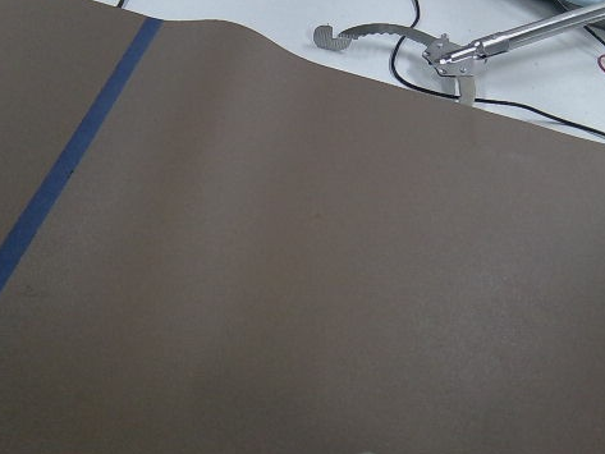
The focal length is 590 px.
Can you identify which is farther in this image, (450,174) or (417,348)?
(450,174)

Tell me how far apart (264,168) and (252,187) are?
15mm

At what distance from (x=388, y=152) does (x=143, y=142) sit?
129mm

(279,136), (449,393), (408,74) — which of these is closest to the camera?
(449,393)

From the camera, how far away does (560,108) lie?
1.854 ft

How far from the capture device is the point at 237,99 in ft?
1.074

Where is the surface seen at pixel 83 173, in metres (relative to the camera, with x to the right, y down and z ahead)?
(-0.101, -0.025, 0.277)

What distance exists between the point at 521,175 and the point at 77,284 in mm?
240

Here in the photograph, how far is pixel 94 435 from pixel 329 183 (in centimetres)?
15.9

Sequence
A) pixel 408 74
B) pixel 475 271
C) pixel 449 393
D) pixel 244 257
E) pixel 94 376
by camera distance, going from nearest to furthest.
pixel 94 376 → pixel 449 393 → pixel 244 257 → pixel 475 271 → pixel 408 74

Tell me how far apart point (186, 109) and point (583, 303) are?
0.224 m

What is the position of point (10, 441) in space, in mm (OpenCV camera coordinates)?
(-99, 73, 203)

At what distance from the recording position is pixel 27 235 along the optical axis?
25.2cm

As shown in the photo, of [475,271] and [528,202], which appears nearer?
[475,271]

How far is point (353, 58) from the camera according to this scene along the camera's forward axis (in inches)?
21.49

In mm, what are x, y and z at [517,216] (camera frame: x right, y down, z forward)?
(114, -5, 316)

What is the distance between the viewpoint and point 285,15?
1.853 feet

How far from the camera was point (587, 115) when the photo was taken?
0.566 metres

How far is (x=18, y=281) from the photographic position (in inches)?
9.39

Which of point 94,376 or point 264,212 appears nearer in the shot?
point 94,376

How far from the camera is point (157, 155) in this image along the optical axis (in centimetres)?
29.2

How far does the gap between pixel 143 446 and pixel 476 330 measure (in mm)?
148

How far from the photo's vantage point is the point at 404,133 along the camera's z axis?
33.8 cm
